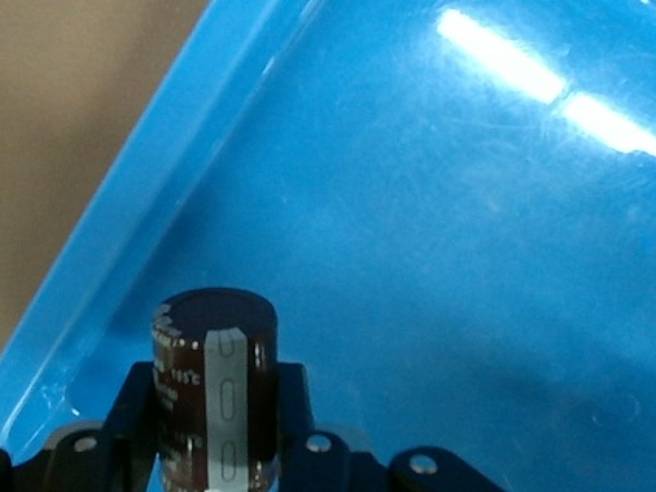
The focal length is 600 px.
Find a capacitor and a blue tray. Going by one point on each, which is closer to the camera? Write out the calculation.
Capacitor: at (212, 333), depth: about 13.1 cm
Blue tray: at (443, 123), depth: about 17.6 cm
Depths: 13.1 < 17.6
Closer to the camera: capacitor
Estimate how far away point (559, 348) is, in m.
0.204
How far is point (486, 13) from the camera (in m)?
0.166
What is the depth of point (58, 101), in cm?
17.8
